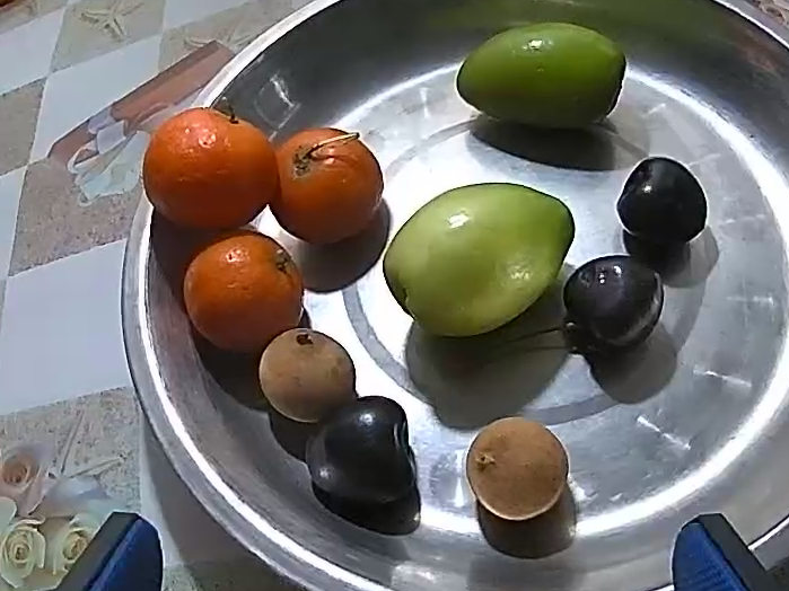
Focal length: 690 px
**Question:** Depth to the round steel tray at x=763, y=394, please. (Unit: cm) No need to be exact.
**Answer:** The camera sees the round steel tray at x=763, y=394 at a depth of 18 centimetres.

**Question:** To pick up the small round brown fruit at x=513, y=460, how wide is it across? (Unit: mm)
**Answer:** To grasp the small round brown fruit at x=513, y=460, the gripper must open about 24 millimetres.

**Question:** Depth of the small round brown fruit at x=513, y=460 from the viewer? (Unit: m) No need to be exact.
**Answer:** Measured from the camera, the small round brown fruit at x=513, y=460 is 0.16 metres away.

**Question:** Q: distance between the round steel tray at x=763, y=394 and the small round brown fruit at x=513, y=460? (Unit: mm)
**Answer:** distance from the round steel tray at x=763, y=394 to the small round brown fruit at x=513, y=460 is roughly 77 millimetres

